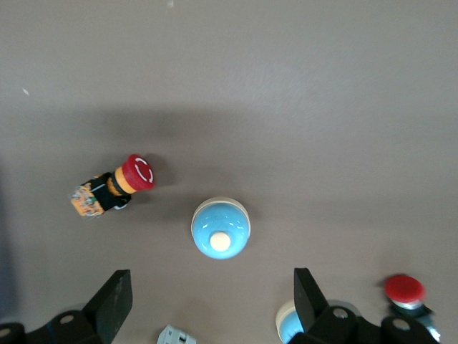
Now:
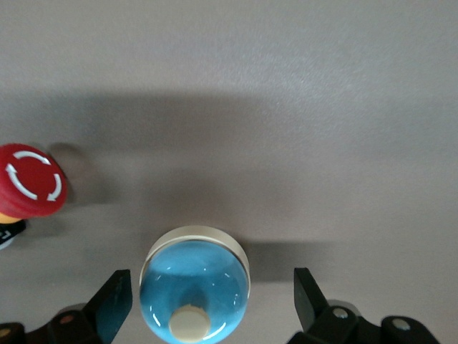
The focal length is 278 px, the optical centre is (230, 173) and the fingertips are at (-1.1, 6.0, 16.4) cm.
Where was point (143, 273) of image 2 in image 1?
[193, 220]
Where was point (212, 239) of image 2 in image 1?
[230, 202]
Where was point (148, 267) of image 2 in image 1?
[196, 216]
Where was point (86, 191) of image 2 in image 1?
[162, 179]
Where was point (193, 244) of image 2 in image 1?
[220, 205]
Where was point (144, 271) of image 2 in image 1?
[194, 219]
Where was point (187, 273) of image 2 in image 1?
[217, 218]
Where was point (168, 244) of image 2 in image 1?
[207, 205]
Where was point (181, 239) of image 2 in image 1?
[213, 203]
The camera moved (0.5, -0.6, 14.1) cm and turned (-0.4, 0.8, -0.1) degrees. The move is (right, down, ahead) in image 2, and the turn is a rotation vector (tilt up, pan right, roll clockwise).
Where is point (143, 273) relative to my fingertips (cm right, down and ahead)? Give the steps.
Same point in image 1: (193, 220)
Lens distortion: small
Corrected for the turn = (193, 220) rotated by (0.4, -0.8, 0.1) degrees = (189, 218)
Disparity in y = 218 − 273 = -55 px
Pixels from centre = 218 − 173 = 45 px
Depth = (focal length × move down − pixels from centre × move ahead) / disparity = (278 × (-0.6) − 45 × 14.1) / (-55) = (-166.8 − 634.5) / (-55) = -801.3 / (-55) = 14.6 cm
Right of the camera = (x − centre x) × depth / focal length = (143 − 230) × 14.6 / 278 = -4.6 cm
Down from the camera = (y − centre y) × depth / focal length = (273 − 173) × 14.6 / 278 = 5.3 cm
Offset = (right, down, depth) − fingertips = (-4.6, 5.3, 14.6) − (-1.1, 6.0, 16.4) = (-3.5, -0.7, -1.8) cm
Between the fingers? maybe
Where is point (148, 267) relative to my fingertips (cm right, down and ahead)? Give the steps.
Same point in image 1: (196, 216)
Lens distortion: small
Corrected for the turn = (196, 216) rotated by (0.4, -0.8, 0.1) degrees = (192, 214)
Disparity in y = 214 − 267 = -53 px
Pixels from centre = 214 − 173 = 41 px
Depth = (focal length × move down − pixels from centre × move ahead) / disparity = (278 × (-0.6) − 41 × 14.1) / (-53) = (-166.8 − 578.1) / (-53) = -744.9 / (-53) = 14.1 cm
Right of the camera = (x − centre x) × depth / focal length = (148 − 230) × 14.1 / 278 = -4.2 cm
Down from the camera = (y − centre y) × depth / focal length = (267 − 173) × 14.1 / 278 = 4.8 cm
Offset = (right, down, depth) − fingertips = (-4.2, 4.8, 14.1) − (-1.1, 6.0, 16.4) = (-3.1, -1.2, -2.3) cm
Between the fingers? maybe
